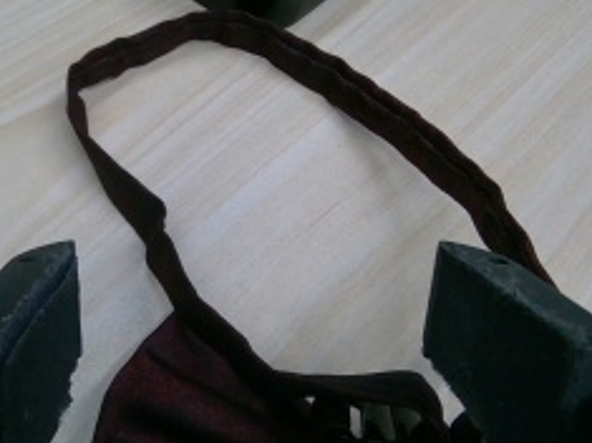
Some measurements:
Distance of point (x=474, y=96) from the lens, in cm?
20.9 cm.
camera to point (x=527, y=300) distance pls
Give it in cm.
8.2 cm.
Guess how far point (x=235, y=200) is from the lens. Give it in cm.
16.9 cm.
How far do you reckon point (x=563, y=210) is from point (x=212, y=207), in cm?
11.1 cm.
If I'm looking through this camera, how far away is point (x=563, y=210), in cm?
18.8 cm.
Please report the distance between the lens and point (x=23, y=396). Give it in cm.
6.9 cm.
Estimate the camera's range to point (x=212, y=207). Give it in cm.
16.6 cm.
